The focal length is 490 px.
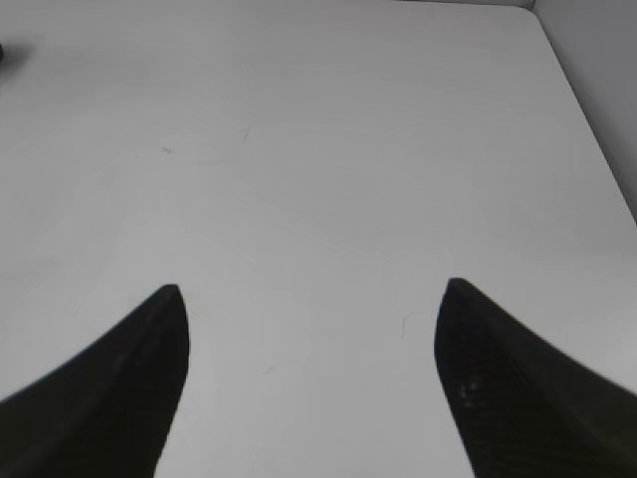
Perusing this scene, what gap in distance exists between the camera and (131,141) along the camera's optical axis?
0.45 metres

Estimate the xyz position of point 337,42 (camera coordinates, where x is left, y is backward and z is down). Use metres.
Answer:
(-0.020, -0.553, -0.201)

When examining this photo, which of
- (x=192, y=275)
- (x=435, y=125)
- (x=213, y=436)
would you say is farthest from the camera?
(x=435, y=125)

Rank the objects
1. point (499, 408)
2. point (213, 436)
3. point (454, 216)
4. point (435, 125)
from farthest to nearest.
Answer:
point (435, 125)
point (454, 216)
point (213, 436)
point (499, 408)

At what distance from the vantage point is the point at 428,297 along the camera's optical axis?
362 millimetres

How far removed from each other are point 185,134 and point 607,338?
0.38m

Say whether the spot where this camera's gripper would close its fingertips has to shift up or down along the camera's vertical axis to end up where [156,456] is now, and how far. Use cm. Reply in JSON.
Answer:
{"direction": "down", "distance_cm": 2.2}

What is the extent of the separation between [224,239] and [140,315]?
11.35 inches

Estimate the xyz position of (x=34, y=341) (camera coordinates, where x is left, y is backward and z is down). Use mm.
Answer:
(191, -328, 80)

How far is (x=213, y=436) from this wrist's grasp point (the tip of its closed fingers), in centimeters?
21.6

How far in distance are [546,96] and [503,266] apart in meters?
0.23

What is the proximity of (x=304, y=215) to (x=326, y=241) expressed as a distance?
0.104 ft

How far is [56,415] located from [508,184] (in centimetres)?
42.2

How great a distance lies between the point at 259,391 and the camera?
31.5cm

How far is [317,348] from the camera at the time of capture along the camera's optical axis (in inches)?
13.17

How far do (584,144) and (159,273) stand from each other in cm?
40.1

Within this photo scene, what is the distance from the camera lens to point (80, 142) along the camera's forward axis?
0.44m

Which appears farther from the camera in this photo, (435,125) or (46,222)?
(435,125)

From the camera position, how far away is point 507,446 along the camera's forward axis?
0.285ft

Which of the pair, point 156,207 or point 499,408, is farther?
point 156,207

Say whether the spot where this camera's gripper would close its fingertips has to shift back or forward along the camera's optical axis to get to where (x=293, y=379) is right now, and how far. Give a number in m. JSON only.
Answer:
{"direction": "forward", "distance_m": 0.200}

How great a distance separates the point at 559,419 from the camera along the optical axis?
0.07 metres

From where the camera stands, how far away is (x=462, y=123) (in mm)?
480

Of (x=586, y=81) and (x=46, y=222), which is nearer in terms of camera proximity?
(x=46, y=222)

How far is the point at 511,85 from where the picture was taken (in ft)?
1.70

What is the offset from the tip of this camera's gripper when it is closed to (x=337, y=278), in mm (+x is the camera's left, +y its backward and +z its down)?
(-14, -248, 18)

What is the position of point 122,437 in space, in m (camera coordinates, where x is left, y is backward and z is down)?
(0.033, -0.082, 0.036)
